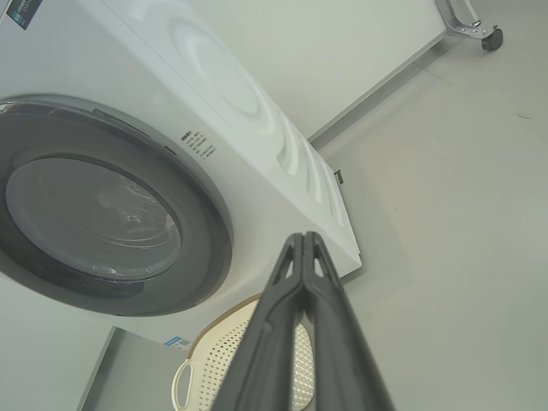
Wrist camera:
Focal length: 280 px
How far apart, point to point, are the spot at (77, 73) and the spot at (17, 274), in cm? They're about 42.3 cm apart.
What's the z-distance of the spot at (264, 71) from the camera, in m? Roughly 0.939 m from the viewpoint.
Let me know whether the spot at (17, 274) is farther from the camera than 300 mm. yep
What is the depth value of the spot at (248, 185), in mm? 459 mm, roughly.
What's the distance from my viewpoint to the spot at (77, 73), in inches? Approximately 14.1 in.
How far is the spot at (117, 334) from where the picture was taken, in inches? Maybe 58.3 in.
